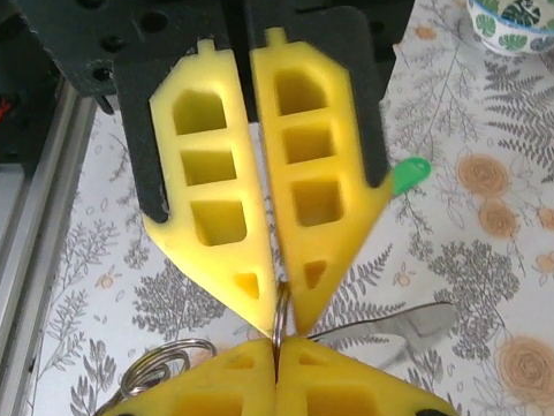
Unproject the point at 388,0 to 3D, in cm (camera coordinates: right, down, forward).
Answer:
(3.2, -5.9, 12.6)

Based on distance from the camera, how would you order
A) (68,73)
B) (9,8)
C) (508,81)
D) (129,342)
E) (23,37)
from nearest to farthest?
(68,73), (129,342), (9,8), (23,37), (508,81)

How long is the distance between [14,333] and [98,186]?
119 millimetres

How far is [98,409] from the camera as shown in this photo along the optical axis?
0.267 m

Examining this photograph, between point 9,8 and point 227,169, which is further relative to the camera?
point 9,8

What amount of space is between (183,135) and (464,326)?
0.261m

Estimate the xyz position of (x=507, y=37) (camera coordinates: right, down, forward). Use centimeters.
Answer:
(20.2, -15.0, 38.9)

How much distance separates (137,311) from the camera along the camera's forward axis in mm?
299

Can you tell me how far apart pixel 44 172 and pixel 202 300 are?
17.3 centimetres

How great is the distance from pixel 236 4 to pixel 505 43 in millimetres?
374

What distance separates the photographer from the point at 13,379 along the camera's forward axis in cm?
28.3

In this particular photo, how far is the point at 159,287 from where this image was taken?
0.308m

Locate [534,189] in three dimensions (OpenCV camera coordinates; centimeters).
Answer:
(20.0, -1.4, 35.0)

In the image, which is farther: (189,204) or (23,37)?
(23,37)

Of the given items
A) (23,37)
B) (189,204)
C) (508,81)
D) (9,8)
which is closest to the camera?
(189,204)

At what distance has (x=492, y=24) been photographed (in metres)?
0.388

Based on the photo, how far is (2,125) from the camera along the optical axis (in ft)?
1.210

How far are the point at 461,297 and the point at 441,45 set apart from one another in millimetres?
260

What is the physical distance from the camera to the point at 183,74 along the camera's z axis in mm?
97

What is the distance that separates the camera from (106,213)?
13.30 inches

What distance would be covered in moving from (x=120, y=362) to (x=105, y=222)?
10.4 centimetres

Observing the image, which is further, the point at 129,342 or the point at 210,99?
the point at 129,342

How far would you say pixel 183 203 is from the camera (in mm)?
94
